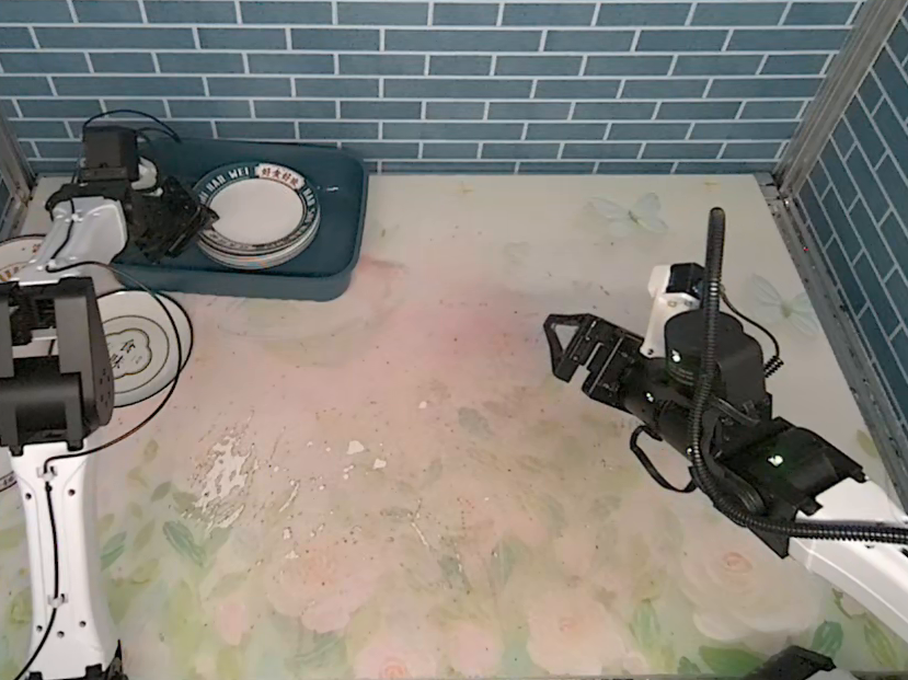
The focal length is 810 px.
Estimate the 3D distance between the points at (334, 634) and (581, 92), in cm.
78.2
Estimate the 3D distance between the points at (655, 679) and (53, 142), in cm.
107.7
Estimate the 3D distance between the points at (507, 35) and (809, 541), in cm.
74.0
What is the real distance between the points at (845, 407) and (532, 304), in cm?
40.4
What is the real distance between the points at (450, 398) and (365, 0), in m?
0.524
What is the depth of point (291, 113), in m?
1.197
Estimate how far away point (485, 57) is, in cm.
112.2
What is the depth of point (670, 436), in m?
0.659
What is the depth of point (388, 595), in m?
0.851
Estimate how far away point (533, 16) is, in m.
1.070
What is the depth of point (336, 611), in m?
0.837
